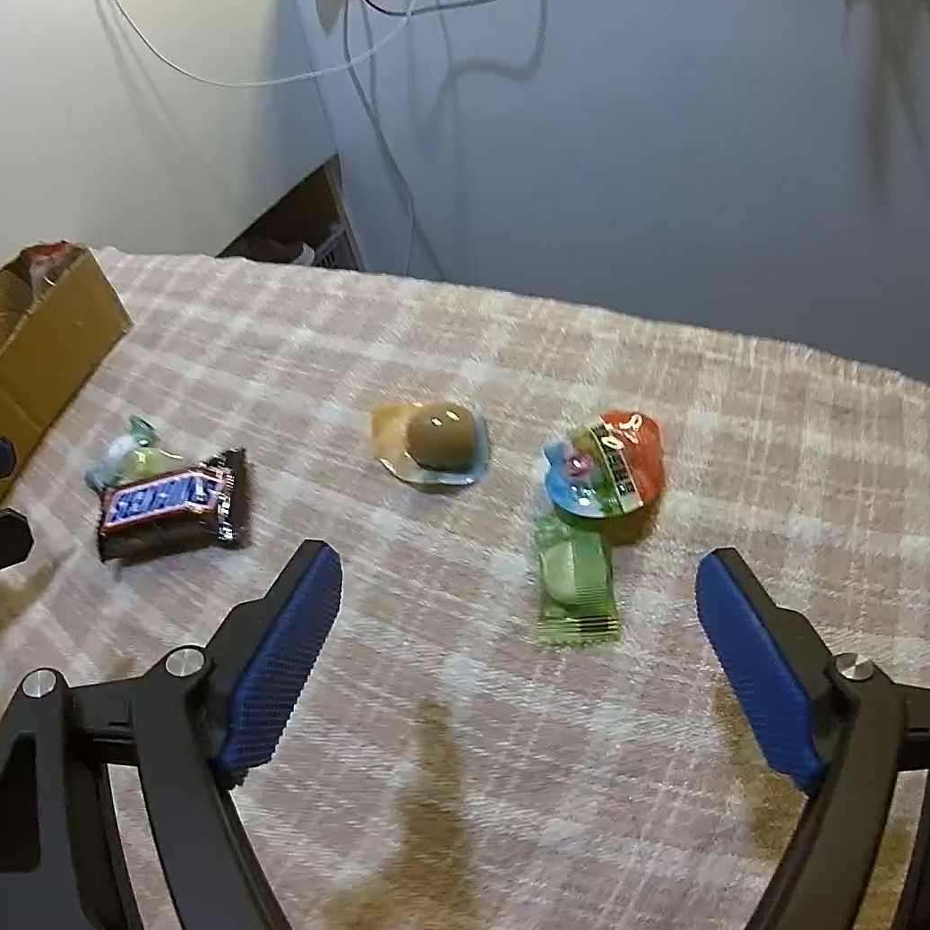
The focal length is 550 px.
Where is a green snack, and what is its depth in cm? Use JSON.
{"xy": [577, 610], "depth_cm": 16.3}
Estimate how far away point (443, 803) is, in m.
0.129
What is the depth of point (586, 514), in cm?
17.1
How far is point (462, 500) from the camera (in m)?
0.195
